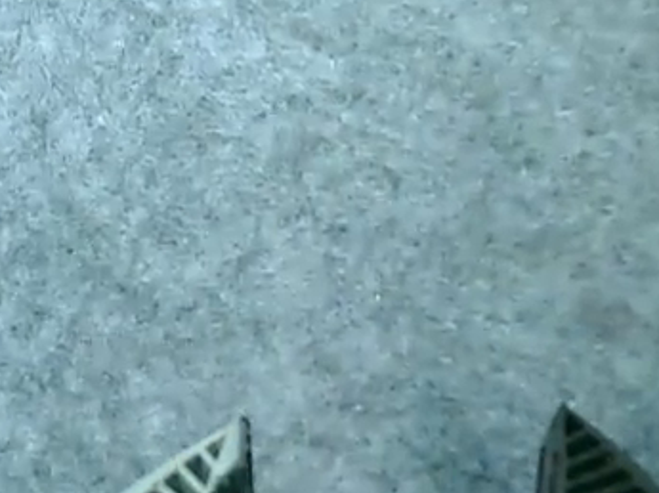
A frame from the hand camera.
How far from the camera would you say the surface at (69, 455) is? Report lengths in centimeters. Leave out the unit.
15.9

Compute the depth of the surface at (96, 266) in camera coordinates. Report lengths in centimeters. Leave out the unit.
16.5

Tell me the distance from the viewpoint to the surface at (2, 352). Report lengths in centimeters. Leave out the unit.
16.8

